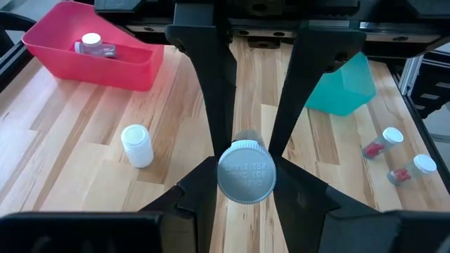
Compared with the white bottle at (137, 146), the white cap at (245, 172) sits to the right in the photo.
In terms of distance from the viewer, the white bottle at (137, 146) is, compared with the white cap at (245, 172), farther.
